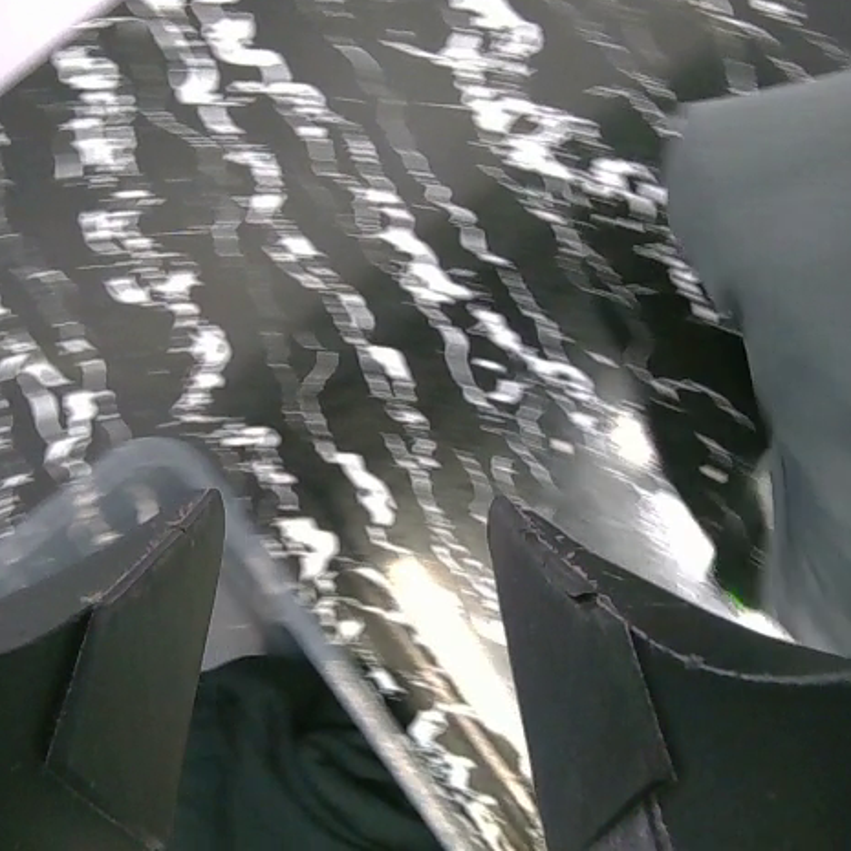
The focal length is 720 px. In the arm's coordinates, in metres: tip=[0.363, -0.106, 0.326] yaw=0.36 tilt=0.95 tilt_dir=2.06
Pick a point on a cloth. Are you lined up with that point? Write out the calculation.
Cloth: at (282, 773)
Going straight down, the gripper lands at: (447, 485)
Offset right in the image ~ -0.085 m
Offset up in the image ~ -0.158 m
Image right, in the arm's axes = (cos(yaw), sin(yaw)) = (cos(0.36), sin(0.36)) = (0.936, 0.352)
Image up, in the arm's axes = (-sin(yaw), cos(yaw)) = (-0.352, 0.936)
Move = offset right * image right + offset up * image up = -0.085 * (0.936, 0.352) + (-0.158) * (-0.352, 0.936) = (-0.024, -0.178) m
Goal = tip + move = (0.363, -0.106) + (-0.024, -0.178) = (0.339, -0.284) m
Length of the move = sqrt((-0.024)**2 + (-0.178)**2) = 0.180 m
Lined up (within 0.02 m)? 0.180 >= 0.02, so no
